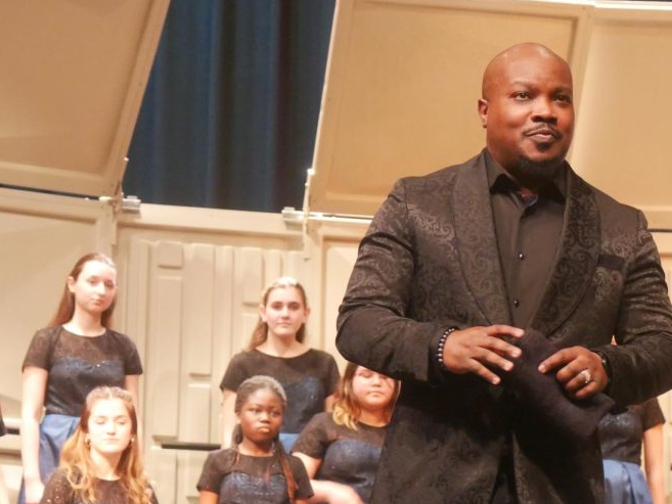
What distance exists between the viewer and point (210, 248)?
11.6 metres

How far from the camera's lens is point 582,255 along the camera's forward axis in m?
4.45

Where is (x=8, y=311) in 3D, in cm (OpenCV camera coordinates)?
(-104, 19, 1076)

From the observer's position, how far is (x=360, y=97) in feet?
37.0

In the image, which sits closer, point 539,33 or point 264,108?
point 539,33

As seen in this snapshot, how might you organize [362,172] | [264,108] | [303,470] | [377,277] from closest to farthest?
[377,277] → [303,470] → [362,172] → [264,108]

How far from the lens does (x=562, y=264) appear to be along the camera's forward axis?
14.5 feet

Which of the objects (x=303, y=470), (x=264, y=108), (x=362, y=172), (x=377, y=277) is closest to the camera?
(x=377, y=277)

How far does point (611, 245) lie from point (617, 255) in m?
0.02

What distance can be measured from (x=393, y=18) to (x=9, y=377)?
172cm

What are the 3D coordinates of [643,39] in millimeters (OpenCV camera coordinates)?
(1039, -718, 11324)

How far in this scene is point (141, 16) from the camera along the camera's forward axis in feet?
36.0

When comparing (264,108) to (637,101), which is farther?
(264,108)

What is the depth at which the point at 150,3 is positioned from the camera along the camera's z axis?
1095 cm

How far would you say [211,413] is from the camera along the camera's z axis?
450 inches

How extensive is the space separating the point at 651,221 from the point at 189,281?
1607 millimetres

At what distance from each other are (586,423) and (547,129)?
47 cm

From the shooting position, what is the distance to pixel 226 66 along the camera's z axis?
1391 cm

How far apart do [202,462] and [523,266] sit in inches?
272

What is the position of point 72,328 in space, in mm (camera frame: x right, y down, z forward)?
(-789, 229, 10088)

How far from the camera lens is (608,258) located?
4.51 meters

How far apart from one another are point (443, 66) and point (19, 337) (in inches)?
66.9

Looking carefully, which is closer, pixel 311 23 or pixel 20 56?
pixel 20 56
